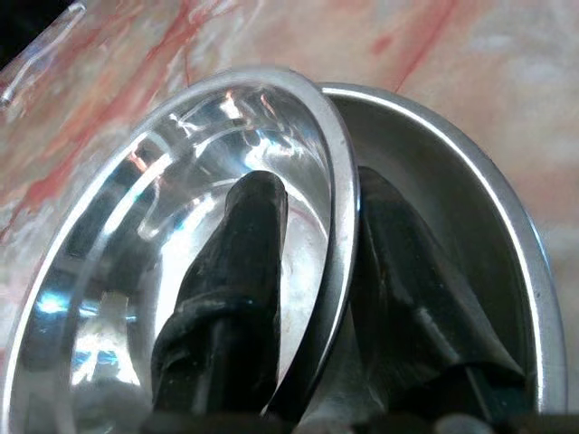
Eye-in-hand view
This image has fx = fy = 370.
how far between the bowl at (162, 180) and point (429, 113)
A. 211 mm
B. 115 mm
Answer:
B
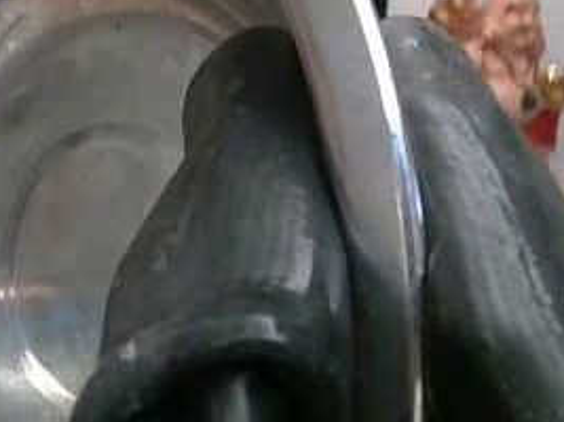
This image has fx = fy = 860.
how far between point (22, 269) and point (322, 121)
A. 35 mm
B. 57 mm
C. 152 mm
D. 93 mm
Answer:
D
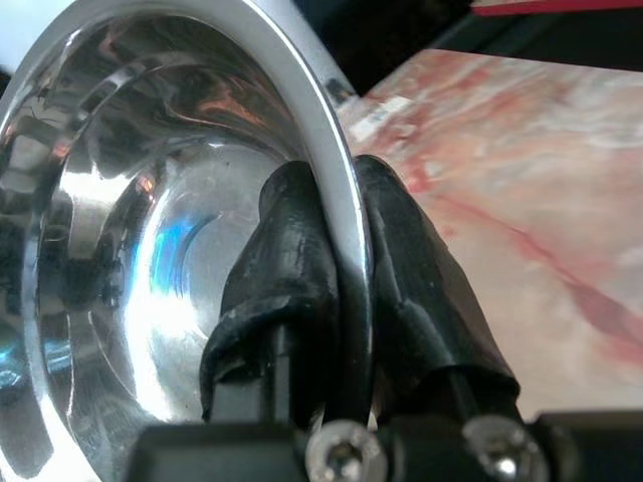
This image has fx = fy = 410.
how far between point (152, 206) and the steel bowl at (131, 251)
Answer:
18 mm
